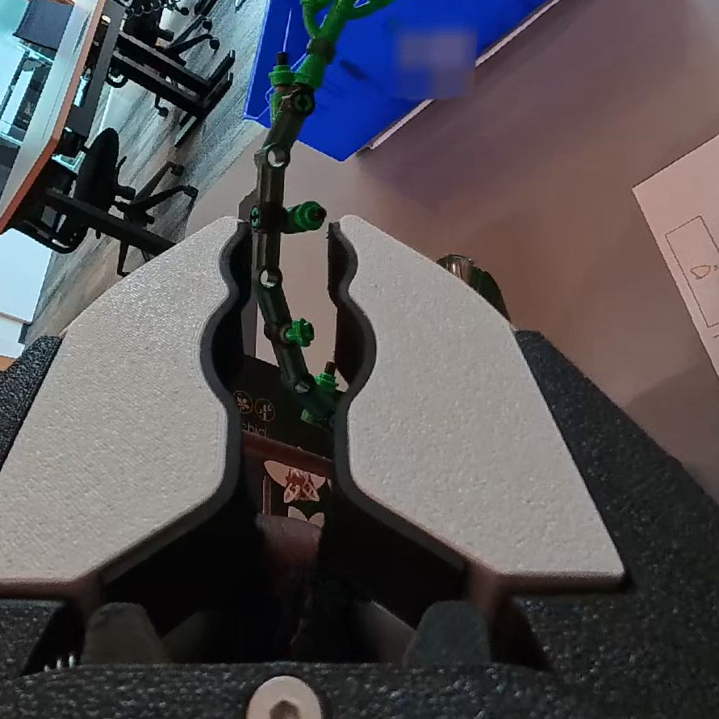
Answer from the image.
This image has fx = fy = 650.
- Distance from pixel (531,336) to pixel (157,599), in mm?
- roughly 61mm
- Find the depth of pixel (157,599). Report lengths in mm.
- roughly 71mm
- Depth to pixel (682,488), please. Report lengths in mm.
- roughly 79mm
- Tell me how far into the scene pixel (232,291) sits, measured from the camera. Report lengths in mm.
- roughly 102mm
